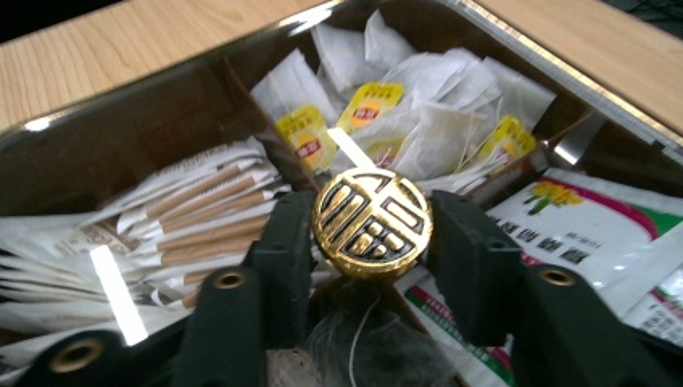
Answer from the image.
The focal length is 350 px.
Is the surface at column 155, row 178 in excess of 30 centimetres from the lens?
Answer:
no
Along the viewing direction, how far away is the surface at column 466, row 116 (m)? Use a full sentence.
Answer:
From where the picture was taken, the surface at column 466, row 116 is about 0.158 metres away.
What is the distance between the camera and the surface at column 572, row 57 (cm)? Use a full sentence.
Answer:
The camera sees the surface at column 572, row 57 at a depth of 25.3 centimetres.
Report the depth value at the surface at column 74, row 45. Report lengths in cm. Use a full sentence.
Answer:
The surface at column 74, row 45 sits 27.7 centimetres from the camera.
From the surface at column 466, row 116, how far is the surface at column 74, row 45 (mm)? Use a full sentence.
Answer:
The straight-line distance between the surface at column 466, row 116 and the surface at column 74, row 45 is 305 millimetres.
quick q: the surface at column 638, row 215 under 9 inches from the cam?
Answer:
yes
